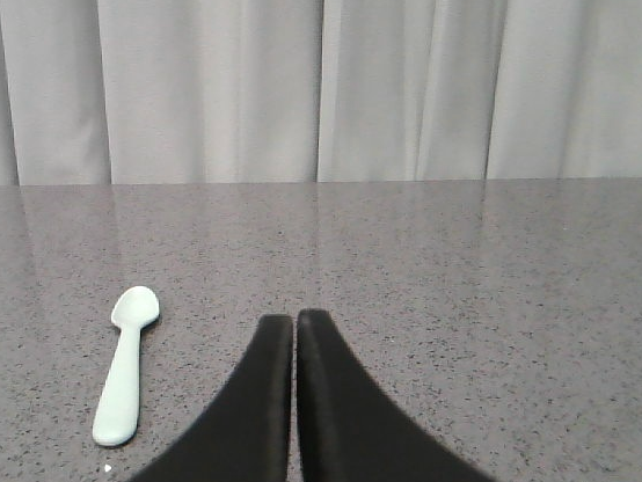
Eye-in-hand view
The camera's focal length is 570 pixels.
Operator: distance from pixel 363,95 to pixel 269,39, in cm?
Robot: ~14.0 centimeters
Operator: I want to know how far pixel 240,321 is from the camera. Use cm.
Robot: 41.1 centimeters from the camera.
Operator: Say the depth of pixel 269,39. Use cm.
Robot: That's 70.0 centimeters.
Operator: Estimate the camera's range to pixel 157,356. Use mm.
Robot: Looks like 365 millimeters.
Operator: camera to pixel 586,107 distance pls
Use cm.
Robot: About 78.1 centimeters.
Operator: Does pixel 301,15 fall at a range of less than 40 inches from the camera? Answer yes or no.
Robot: yes
